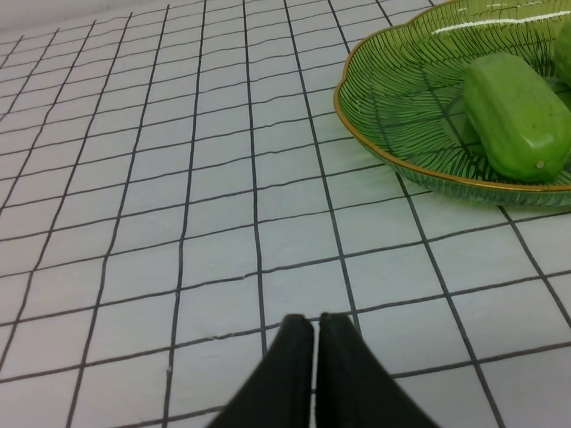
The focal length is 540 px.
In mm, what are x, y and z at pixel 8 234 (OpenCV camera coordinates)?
(-188, 14, 372)

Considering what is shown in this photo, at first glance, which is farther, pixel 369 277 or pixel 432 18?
pixel 432 18

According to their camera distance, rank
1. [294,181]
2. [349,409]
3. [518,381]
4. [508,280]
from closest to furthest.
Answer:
[349,409] < [518,381] < [508,280] < [294,181]

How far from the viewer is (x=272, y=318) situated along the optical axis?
274 mm

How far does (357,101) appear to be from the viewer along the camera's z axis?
380mm

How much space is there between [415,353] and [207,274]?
0.411 feet

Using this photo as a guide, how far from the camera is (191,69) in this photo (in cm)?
52.1

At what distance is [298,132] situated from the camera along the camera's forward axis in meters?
0.405

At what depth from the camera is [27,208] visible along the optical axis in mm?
392

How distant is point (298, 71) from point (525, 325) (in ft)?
1.020

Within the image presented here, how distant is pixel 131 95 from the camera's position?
1.645 ft

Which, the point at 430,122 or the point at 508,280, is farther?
the point at 430,122

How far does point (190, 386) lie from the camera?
0.254 m

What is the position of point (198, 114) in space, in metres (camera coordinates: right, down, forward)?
(-0.072, -0.083, 0.452)

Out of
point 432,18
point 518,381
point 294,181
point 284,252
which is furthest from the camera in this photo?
point 432,18

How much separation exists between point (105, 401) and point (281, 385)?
20.1 cm

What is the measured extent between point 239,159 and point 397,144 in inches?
4.46

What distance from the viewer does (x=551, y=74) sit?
0.393 m

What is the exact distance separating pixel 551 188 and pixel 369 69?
18.4cm

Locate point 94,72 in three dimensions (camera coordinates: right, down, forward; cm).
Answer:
(-19.4, -14.4, 55.8)

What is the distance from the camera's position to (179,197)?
369 millimetres

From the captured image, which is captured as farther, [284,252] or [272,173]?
[272,173]

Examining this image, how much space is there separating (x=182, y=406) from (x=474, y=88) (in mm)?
253
